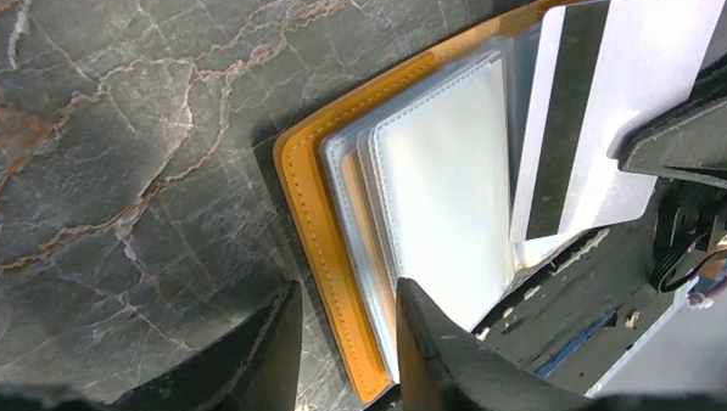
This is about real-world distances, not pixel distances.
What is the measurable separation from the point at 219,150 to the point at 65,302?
0.048m

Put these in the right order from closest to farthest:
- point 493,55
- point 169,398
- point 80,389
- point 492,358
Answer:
1. point 169,398
2. point 492,358
3. point 80,389
4. point 493,55

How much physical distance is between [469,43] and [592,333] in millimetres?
201

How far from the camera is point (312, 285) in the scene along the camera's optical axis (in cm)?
15.5

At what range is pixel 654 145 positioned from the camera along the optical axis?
0.172 meters

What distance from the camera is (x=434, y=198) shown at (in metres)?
0.154

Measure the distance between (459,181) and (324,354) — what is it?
6.9cm

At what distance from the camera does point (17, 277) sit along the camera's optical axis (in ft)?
0.344

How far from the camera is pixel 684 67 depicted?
0.528 feet

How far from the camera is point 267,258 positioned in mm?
142

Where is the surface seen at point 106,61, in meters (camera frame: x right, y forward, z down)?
(-0.050, 0.103, -0.028)

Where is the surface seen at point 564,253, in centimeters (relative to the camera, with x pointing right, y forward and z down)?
(9.4, 24.8, 2.3)

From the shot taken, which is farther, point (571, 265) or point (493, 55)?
point (571, 265)

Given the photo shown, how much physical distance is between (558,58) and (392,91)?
0.157ft

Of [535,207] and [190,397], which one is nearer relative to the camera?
[190,397]

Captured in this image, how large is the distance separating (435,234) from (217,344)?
0.267 ft

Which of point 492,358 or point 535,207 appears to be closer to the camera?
point 492,358

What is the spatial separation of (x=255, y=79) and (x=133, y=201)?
0.039 meters

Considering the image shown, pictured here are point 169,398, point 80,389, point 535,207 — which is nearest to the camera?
point 169,398

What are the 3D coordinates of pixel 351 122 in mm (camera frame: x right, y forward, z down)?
(-3, 137, -21)

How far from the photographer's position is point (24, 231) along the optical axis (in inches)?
4.05

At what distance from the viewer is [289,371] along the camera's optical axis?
11.5cm

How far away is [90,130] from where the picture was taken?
0.105 metres
